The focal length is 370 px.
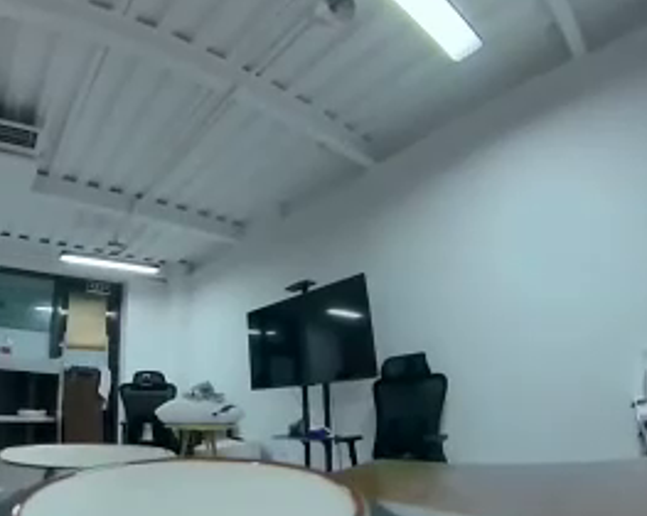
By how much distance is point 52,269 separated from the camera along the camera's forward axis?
392.7 cm

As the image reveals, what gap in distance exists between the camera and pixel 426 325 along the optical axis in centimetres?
266.1

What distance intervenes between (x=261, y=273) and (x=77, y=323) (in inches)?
99.67

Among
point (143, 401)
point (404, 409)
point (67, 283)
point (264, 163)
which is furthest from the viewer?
point (67, 283)

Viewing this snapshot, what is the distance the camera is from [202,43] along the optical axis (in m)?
2.12

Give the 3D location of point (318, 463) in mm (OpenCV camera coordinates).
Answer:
(37, 1612, 2726)

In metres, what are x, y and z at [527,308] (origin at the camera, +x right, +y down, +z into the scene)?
(1.240, 0.265, 2.254)

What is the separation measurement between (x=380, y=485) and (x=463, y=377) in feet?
6.85

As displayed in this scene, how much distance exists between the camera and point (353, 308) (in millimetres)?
2582

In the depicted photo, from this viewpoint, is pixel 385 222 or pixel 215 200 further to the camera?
pixel 215 200

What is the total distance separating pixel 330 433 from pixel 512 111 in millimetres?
2582

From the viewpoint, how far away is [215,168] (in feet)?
10.82

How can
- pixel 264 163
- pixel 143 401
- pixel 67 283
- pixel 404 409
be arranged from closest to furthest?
pixel 404 409
pixel 143 401
pixel 264 163
pixel 67 283

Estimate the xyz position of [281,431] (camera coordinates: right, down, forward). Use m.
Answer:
(-0.319, 1.579, 3.177)

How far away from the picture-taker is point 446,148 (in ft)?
9.49

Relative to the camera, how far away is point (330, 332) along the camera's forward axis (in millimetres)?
2660

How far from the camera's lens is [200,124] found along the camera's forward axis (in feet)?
9.08

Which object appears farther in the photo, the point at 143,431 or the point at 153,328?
the point at 153,328

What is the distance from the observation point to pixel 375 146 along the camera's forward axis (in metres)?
3.30

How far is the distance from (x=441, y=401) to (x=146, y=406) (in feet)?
7.63

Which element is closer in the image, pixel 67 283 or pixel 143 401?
pixel 143 401

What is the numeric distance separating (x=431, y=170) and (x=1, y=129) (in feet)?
10.22

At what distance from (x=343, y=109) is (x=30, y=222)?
353.9 centimetres
